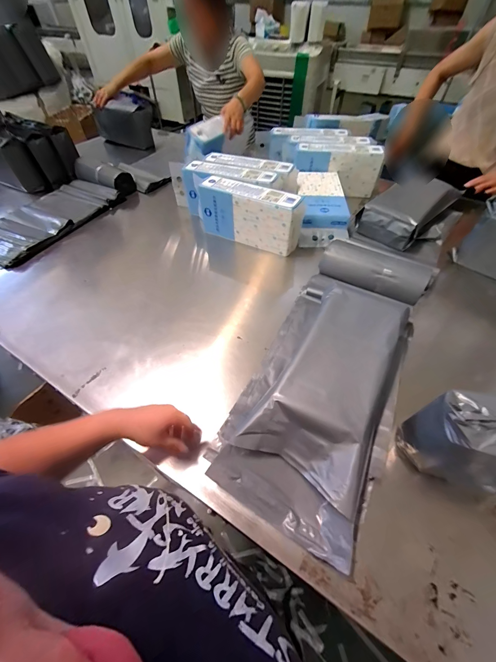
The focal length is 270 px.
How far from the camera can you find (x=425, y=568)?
0.406 meters

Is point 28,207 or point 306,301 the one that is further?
point 28,207

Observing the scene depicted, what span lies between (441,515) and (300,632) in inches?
37.65

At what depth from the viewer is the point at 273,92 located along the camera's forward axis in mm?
1916

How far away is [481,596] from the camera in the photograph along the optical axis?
1.272ft

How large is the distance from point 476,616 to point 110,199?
4.626 ft

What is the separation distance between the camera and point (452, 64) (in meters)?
1.064

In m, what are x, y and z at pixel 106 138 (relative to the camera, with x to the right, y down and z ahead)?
(-0.728, -0.988, 1.378)

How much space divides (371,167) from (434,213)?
0.987ft

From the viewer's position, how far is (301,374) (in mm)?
482

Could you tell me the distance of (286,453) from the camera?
0.468 m

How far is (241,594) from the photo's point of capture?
0.213 m

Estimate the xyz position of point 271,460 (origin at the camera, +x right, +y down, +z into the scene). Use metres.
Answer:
(0.042, 0.230, 0.477)

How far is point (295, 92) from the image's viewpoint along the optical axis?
1938mm

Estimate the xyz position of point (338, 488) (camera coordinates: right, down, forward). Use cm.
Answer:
(13.7, 23.9, 40.8)

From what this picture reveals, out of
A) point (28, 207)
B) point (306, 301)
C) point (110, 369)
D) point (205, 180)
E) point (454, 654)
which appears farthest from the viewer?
point (28, 207)

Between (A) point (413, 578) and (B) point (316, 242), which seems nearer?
(A) point (413, 578)

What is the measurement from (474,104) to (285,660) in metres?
1.607

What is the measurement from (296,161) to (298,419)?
40.01 inches

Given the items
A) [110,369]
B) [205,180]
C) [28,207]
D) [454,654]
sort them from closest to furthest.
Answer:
[454,654]
[110,369]
[205,180]
[28,207]

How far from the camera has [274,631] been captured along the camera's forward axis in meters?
0.202

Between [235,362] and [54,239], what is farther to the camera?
[235,362]

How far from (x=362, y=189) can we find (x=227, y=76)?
0.961 meters
